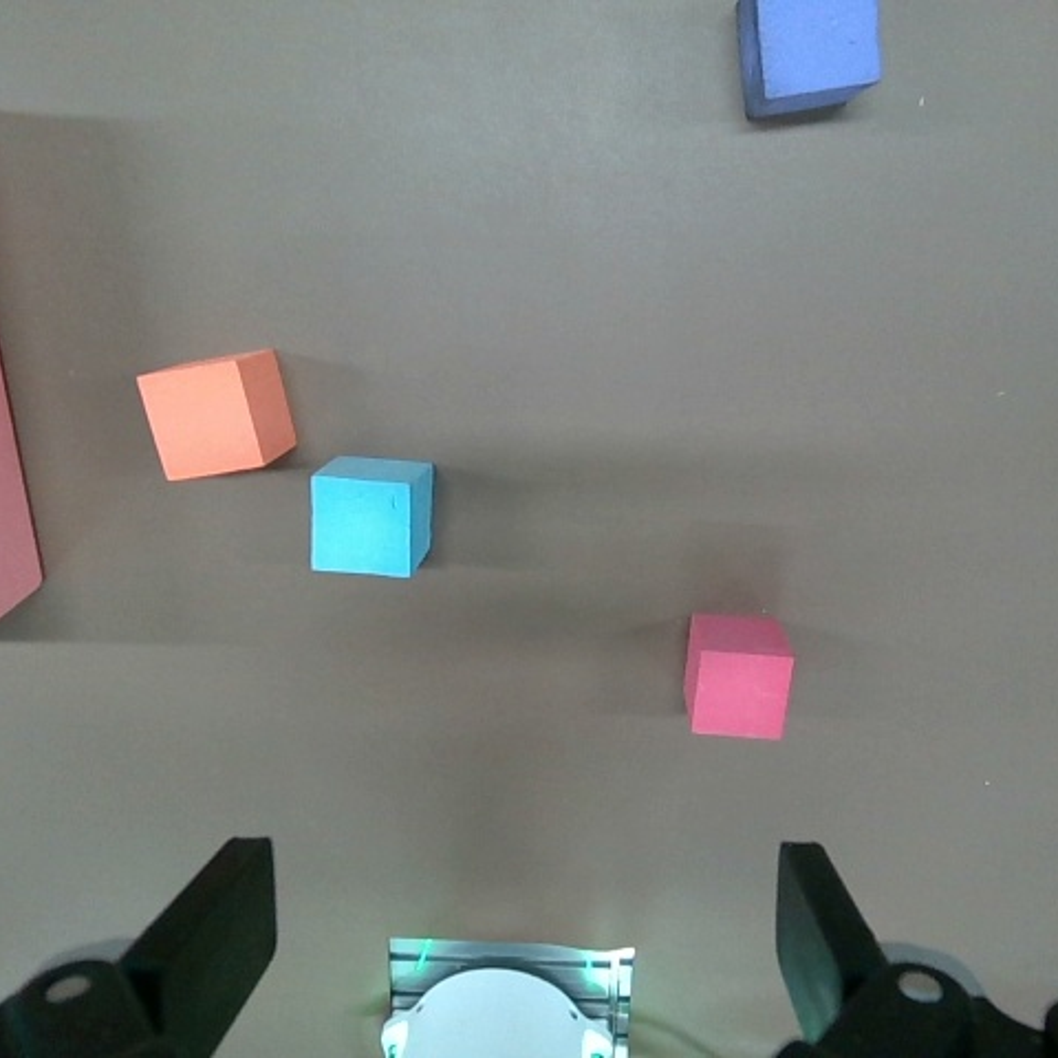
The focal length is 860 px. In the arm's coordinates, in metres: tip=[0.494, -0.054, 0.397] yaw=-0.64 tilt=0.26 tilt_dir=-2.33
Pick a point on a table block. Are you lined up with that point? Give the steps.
Table block: pixel (741, 655)
Where the gripper would land: (586, 420)
Offset right in the picture ≈ 0.096 m
Offset up in the picture ≈ -0.136 m
Picture right, in the arm's axes = (cos(yaw), sin(yaw)) = (cos(-0.64), sin(-0.64)) = (0.802, -0.597)
Picture up, in the arm's axes = (-sin(yaw), cos(yaw)) = (0.597, 0.802)
Move = offset right × picture right + offset up × picture up = 0.096 × (0.802, -0.597) + (-0.136) × (0.597, 0.802) = (-0.004, -0.166) m
Target = tip + move = (0.494, -0.054) + (-0.004, -0.166) = (0.490, -0.220) m
Distance to move = √((-0.004)² + (-0.166)²) = 0.166 m
Lined up (within 0.02 m)? 0.166 ≥ 0.02, so no
